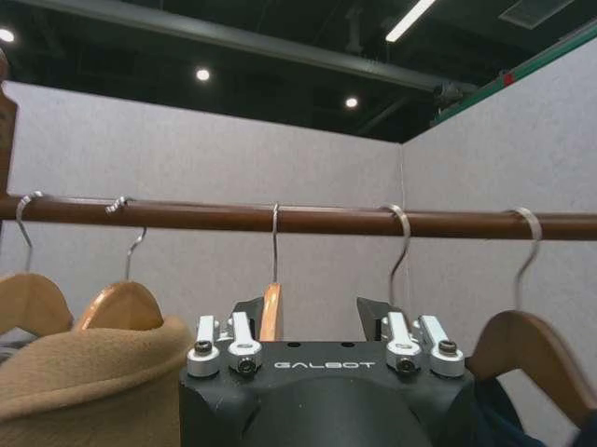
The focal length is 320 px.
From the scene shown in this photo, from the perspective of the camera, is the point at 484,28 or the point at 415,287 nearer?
the point at 415,287

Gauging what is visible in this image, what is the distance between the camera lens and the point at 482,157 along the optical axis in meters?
1.588

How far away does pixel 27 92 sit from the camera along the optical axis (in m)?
1.518

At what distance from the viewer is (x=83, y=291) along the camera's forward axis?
5.040 ft

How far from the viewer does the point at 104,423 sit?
22.8 centimetres

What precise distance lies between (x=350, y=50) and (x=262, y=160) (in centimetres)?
256.8

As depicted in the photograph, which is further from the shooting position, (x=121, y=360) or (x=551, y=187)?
(x=551, y=187)

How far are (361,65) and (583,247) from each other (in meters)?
3.090

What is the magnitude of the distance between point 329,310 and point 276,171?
2.926 ft

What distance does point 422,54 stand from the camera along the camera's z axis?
4059 mm

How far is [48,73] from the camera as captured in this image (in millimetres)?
3285

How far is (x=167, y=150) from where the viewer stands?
172.7cm

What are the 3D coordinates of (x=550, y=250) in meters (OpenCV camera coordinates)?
(0.989, 0.153, 1.250)

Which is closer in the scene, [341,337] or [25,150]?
[25,150]

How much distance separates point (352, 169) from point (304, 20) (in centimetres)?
238.6

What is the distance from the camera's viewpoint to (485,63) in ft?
13.682

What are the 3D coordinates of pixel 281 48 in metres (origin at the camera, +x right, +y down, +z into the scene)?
(-0.174, -1.701, 3.358)

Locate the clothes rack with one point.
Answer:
(309, 221)
